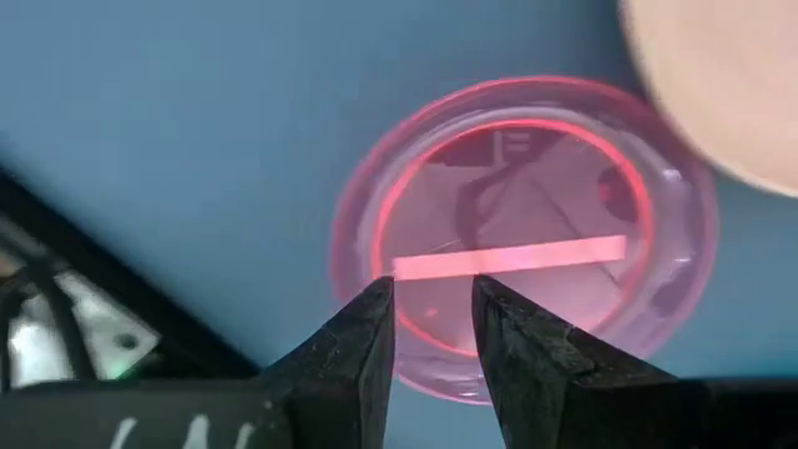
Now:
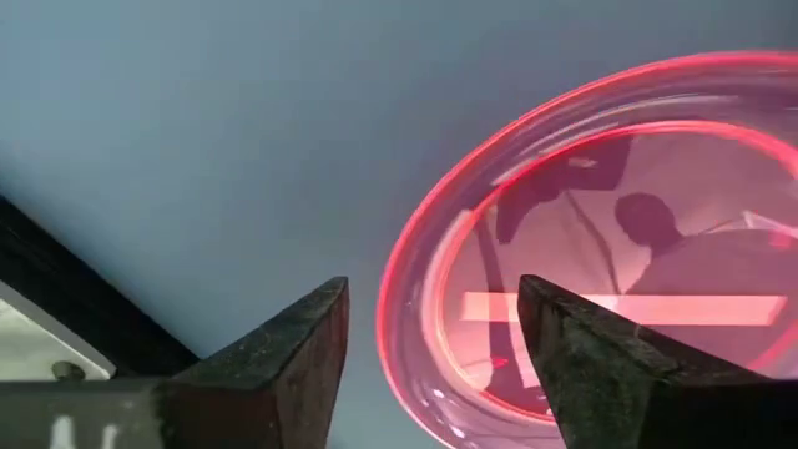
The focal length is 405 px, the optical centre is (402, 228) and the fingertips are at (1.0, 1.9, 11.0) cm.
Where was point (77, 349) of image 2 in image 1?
[133, 322]
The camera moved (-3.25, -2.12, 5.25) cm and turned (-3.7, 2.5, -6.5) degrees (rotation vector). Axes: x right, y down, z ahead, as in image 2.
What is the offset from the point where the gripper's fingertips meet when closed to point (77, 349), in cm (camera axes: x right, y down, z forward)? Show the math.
Same point in image 1: (133, 322)
Lens distortion: small
Corrected for the turn = (133, 322) rotated by (3.7, -2.5, 6.5) degrees = (102, 265)
Shift in y = 265 − 349 = -84 px
Pixels from centre = 265 − 228 = 37 px
Depth = (focal length × move down − pixels from centre × move ahead) ÷ shift = (405 × (-2.12) − 37 × 5.25) ÷ (-84) = (-858.6 − 194.25) ÷ (-84) = -1052.85 ÷ (-84) = 12.5 cm
Right of the camera ≈ -10.2 cm
Down from the camera ≈ 3.8 cm
From the fingertips = (right, down, depth) − fingertips = (-10.2, 3.8, 12.5) − (1.0, 1.9, 11.0) = (-11.2, 1.9, 1.5) cm
If I closed now, would that point be between the fingertips? no
